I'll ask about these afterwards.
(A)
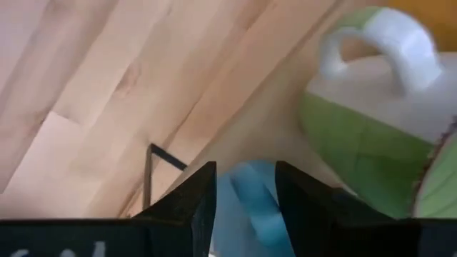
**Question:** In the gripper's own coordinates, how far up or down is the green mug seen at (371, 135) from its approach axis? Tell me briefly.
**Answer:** 1.8 cm up in the tool frame.

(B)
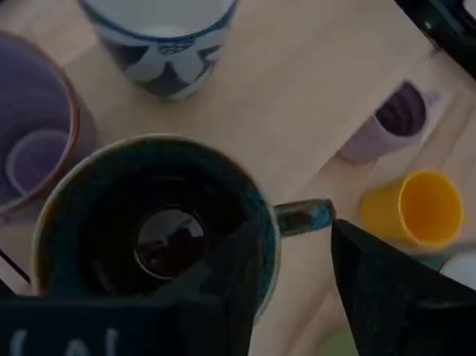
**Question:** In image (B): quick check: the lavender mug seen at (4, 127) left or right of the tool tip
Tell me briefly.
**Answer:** It's left for the lavender mug seen at (4, 127).

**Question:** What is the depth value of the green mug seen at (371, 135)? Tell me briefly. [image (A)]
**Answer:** Depth: 10.1 cm.

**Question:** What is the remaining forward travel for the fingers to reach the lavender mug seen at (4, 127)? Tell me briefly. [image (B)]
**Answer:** 9.1 cm ahead.

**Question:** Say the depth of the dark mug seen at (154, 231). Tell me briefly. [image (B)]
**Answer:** It's about 21.1 cm away.

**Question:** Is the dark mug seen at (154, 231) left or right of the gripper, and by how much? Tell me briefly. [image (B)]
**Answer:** Estimate: 8.7 cm left.

